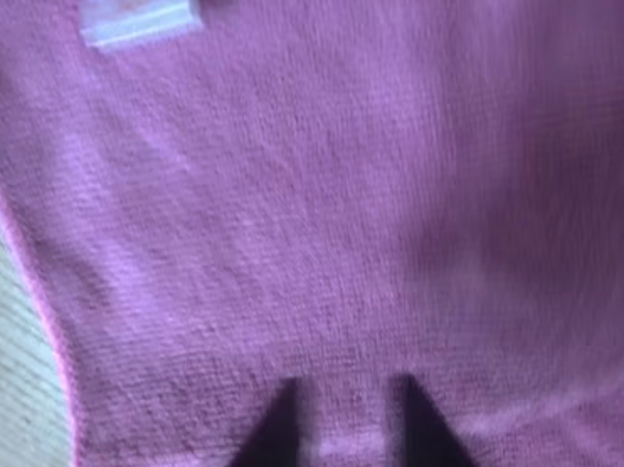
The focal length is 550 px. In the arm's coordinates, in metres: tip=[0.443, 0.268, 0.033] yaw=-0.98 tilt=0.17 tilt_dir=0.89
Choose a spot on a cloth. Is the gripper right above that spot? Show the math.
Cloth: pixel (491, 168)
Going straight down, the gripper lands at: (351, 317)
Offset right in the picture ≈ 0.031 m
Offset up in the picture ≈ 0.037 m
Picture right, in the arm's axes = (cos(yaw), sin(yaw)) = (cos(-0.98), sin(-0.98)) = (0.557, -0.830)
Picture up, in the arm's axes = (-sin(yaw), cos(yaw)) = (0.830, 0.557)
Move = offset right × picture right + offset up × picture up = 0.031 × (0.557, -0.830) + 0.037 × (0.830, 0.557) = (0.048, -0.005) m
New position = tip + move = (0.443, 0.268) + (0.048, -0.005) = (0.491, 0.263) m
Length of the move = √(0.048² + (-0.005)²) = 0.048 m
Lined up (within 0.02 m)? 0.048 ≥ 0.02, so no
